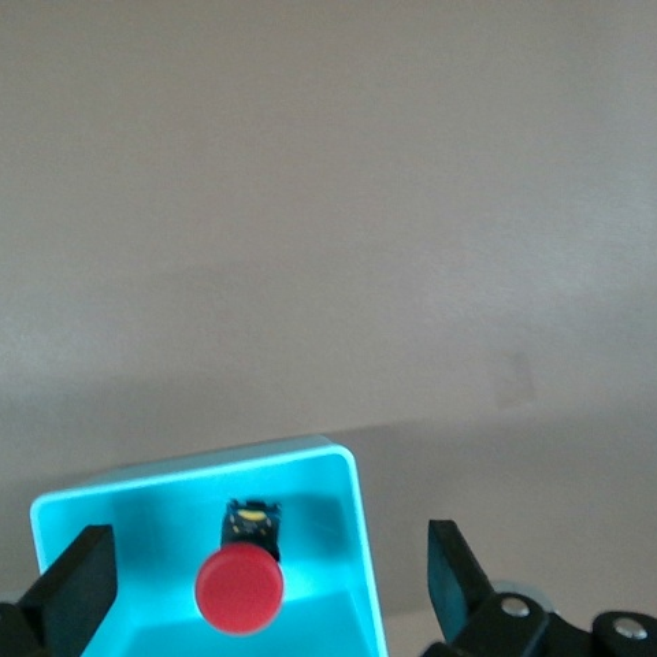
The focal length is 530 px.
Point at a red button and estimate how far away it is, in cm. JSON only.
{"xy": [238, 589], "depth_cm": 22.2}
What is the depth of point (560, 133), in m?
0.306
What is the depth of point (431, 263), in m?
0.304
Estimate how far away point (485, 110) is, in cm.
30.5
